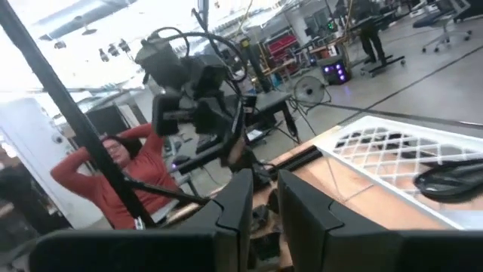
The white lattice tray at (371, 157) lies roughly 34.1 centimeters from the fingertips.
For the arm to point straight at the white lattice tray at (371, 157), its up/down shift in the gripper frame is 11.1 centimeters down.
